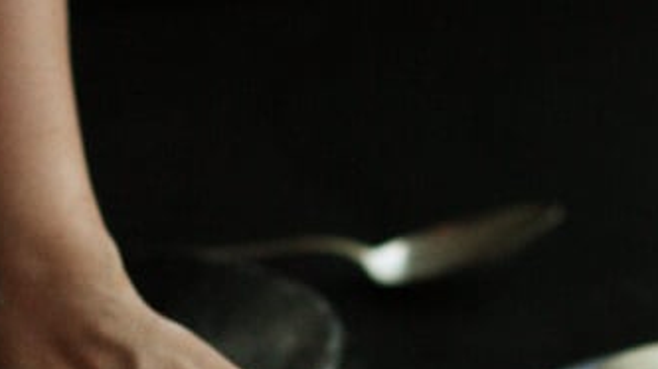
Question: dist the point at [491, 366] to the metal spoon at [415, 247]?
Answer: 0.10 m

Question: Do you think the point at [491, 366] or the point at [210, 166] is closer to the camera?
Answer: The point at [491, 366]

Question: Say whether the metal spoon at [415, 247] is located less than 2 m from the camera that shot this. Return a boolean.
Answer: True

Question: Tell me how far it is between the point at [536, 281] and the point at [210, 166].
Answer: 0.20 m

Question: The point at [435, 133] — depth?
Answer: 1.38 m

Question: Let me know whether the point at [536, 281] is farther from the camera than 0.5 m. Return a boolean.
Answer: True

